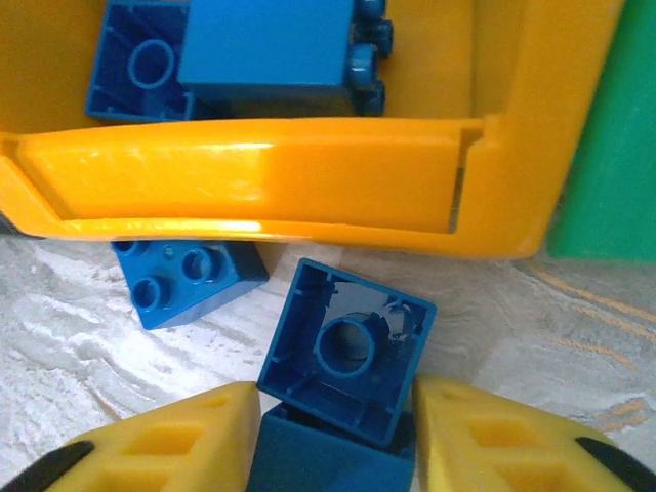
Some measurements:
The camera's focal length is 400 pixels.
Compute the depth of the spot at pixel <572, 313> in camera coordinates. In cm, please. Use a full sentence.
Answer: Measured from the camera, the spot at pixel <572, 313> is 9.7 centimetres away.
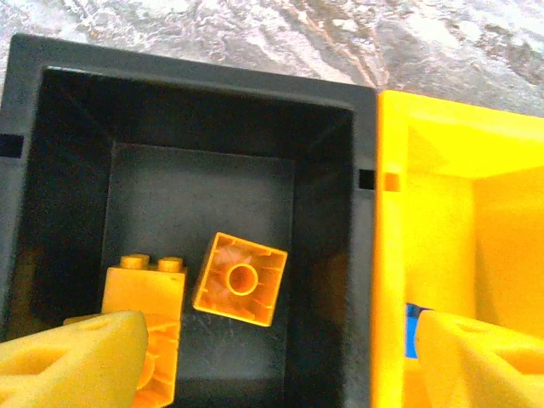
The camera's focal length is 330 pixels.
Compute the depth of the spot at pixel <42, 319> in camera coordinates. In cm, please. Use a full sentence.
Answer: Measured from the camera, the spot at pixel <42, 319> is 11.2 centimetres away.
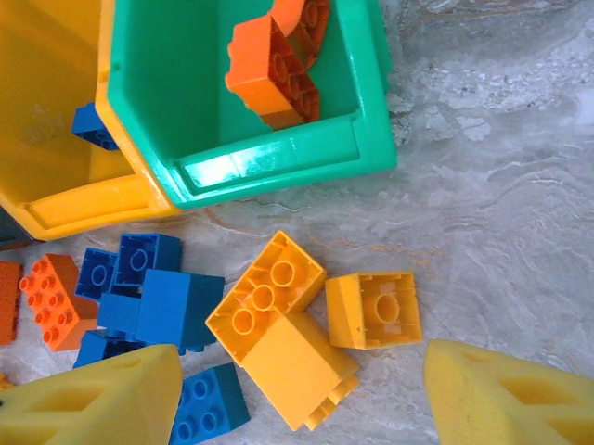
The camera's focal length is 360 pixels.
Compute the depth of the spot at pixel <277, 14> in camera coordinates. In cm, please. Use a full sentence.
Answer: Measured from the camera, the spot at pixel <277, 14> is 19.5 centimetres away.
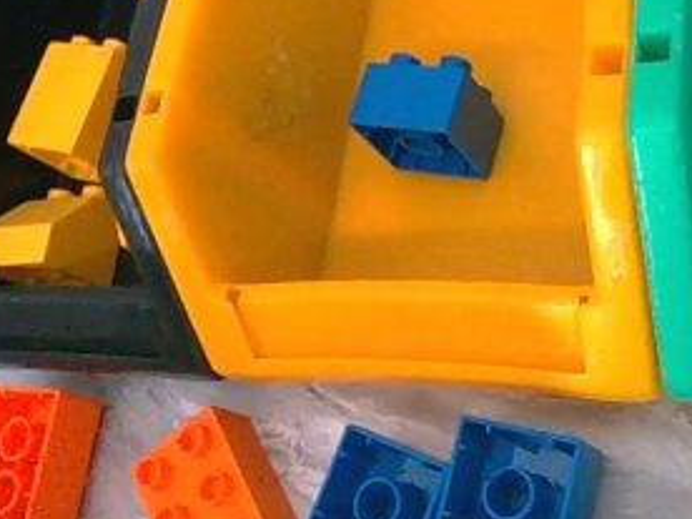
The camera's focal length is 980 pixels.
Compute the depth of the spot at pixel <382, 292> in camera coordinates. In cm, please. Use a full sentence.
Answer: Measured from the camera, the spot at pixel <382, 292> is 23.4 centimetres away.
